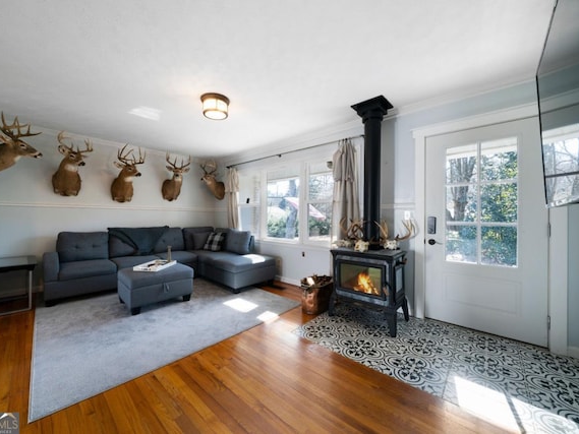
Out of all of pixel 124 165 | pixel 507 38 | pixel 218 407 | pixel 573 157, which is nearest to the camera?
pixel 573 157

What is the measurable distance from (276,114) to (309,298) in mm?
2274

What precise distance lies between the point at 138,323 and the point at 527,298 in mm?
3721

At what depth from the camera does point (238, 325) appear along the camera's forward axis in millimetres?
2472

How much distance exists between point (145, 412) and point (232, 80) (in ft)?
8.49

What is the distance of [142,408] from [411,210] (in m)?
2.89

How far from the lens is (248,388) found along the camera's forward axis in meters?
1.58

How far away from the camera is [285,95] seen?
2.54 m

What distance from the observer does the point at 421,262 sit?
2695 mm

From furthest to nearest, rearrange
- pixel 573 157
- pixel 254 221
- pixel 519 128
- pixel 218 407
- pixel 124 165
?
1. pixel 254 221
2. pixel 124 165
3. pixel 519 128
4. pixel 218 407
5. pixel 573 157

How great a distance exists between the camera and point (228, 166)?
5081 mm

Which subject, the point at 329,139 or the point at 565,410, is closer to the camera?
the point at 565,410

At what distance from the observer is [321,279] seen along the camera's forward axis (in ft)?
10.1

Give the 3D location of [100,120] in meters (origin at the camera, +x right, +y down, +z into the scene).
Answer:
(-2.55, -1.29, 3.10)

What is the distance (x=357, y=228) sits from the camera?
116 inches

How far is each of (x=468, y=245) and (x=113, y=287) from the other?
4.42 metres

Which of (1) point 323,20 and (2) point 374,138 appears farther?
(2) point 374,138

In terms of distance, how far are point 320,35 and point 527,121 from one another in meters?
2.01

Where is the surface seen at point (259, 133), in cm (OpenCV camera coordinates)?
(-48, -129, 369)

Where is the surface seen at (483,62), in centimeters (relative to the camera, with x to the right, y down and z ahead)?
(158, -127, 204)

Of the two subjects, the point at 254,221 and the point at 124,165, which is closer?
the point at 124,165

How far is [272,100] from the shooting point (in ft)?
8.66

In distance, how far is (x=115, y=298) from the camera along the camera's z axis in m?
3.16
